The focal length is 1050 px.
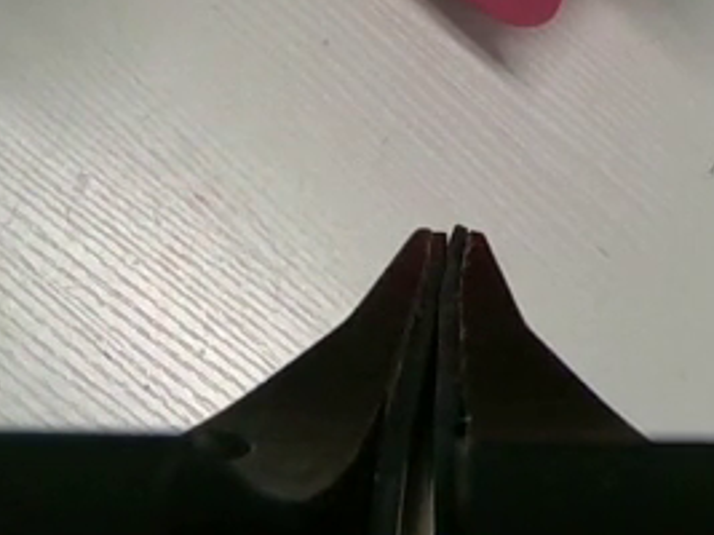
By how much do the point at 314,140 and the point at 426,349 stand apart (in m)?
0.24

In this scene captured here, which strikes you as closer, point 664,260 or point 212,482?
point 212,482

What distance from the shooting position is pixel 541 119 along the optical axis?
1.163ft

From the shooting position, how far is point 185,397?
304mm

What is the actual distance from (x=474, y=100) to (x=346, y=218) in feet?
0.21

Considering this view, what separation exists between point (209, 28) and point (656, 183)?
160 mm

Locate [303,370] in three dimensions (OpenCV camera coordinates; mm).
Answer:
(-5, 9, 99)

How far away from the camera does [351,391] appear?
9.3 cm

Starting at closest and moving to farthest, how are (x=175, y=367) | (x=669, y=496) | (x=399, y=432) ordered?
(x=669, y=496)
(x=399, y=432)
(x=175, y=367)

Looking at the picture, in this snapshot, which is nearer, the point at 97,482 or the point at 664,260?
the point at 97,482

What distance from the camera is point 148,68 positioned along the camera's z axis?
0.33m

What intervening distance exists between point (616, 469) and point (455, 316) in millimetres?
78

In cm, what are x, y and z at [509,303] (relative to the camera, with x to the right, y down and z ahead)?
(1.7, 0.4, 11.8)

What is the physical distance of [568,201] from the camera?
34.8cm

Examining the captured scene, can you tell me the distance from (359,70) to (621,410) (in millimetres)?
138

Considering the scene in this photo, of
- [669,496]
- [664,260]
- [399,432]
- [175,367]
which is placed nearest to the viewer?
[669,496]

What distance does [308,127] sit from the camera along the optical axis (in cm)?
33.4

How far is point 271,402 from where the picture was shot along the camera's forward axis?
0.299ft

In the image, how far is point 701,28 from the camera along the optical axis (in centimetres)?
38.2

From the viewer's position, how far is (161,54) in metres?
0.33

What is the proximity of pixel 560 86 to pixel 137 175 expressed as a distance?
5.74 inches

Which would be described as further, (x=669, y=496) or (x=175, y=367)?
(x=175, y=367)

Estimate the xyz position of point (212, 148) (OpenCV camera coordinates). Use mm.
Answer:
(-43, -37, 325)
